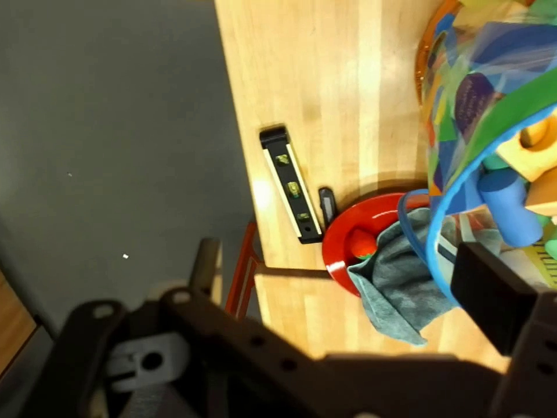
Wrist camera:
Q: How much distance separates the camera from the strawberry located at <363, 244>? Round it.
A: 27 in.
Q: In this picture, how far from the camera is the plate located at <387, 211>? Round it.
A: 26 in.
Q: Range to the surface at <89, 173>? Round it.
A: 81 in.
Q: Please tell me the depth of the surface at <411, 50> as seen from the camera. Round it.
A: 21 in.
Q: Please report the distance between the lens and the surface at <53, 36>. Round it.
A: 66 in.
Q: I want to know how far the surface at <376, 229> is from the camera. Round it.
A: 28 in.
